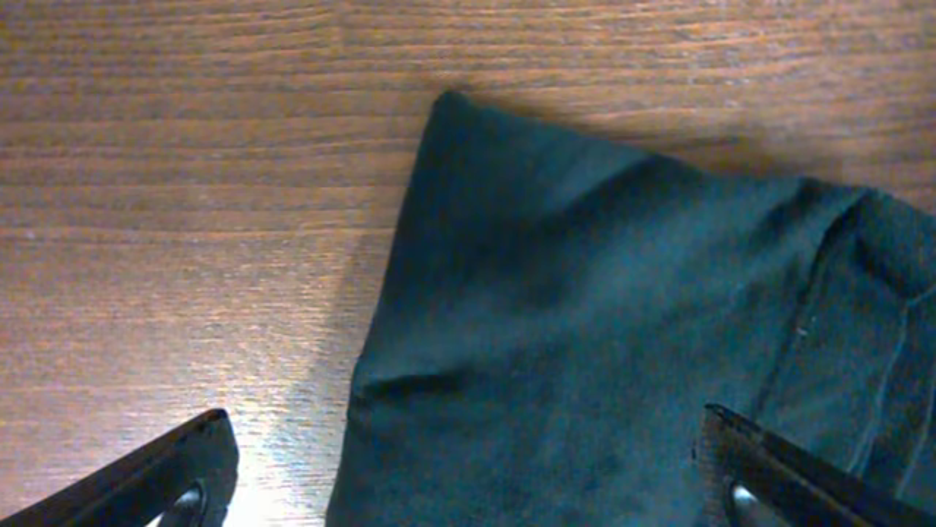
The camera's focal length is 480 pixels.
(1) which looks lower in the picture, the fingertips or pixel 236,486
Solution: Pixel 236,486.
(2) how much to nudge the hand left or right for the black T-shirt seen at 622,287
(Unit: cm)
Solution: 4.5 cm to the right.
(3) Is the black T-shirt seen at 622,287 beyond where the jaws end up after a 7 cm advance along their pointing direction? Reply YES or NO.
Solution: NO.
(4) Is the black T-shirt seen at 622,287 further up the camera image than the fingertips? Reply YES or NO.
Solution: YES.
